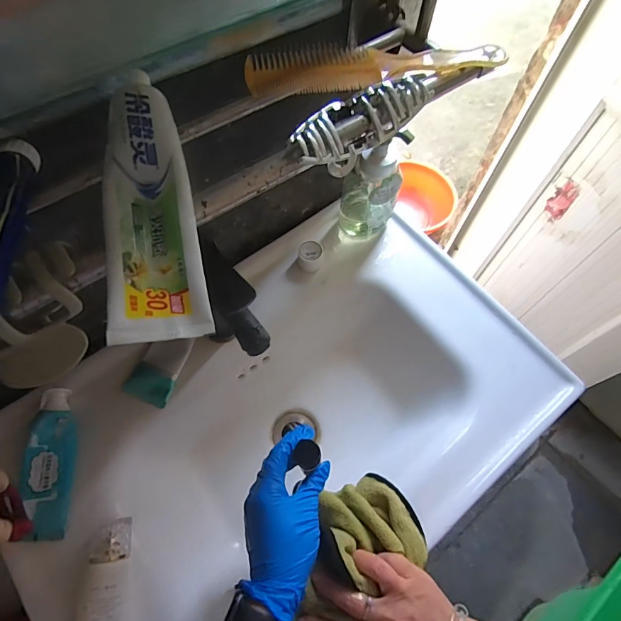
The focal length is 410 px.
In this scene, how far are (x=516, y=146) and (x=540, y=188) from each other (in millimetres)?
127

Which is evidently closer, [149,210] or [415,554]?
[149,210]

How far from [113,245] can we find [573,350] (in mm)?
1186

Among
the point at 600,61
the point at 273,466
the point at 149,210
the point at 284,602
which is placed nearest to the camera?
the point at 149,210

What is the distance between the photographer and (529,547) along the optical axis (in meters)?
1.134

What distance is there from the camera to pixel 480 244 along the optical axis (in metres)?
1.209

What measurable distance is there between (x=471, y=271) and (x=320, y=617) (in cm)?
111.4

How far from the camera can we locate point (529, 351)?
19.83 inches

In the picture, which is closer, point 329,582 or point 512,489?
point 329,582

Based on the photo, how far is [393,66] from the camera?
1.028 ft

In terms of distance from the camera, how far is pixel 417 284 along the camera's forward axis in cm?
53.0

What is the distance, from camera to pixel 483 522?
45.98 inches

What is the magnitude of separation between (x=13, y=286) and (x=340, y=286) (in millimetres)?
382

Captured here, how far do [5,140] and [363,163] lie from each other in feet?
1.102

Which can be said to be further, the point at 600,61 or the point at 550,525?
the point at 550,525

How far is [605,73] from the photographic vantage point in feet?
2.439

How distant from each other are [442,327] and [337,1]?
359 mm

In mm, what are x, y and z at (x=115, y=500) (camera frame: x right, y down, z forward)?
(-204, 199, 424)

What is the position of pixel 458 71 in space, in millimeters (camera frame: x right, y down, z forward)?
(116, -187, 318)

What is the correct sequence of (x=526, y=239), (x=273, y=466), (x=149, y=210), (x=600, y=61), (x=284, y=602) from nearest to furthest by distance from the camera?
1. (x=149, y=210)
2. (x=284, y=602)
3. (x=273, y=466)
4. (x=600, y=61)
5. (x=526, y=239)

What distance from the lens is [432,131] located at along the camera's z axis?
2003mm

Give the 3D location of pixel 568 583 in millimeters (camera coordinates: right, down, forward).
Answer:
(692, 732, 1086)

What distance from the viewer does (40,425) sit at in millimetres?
420
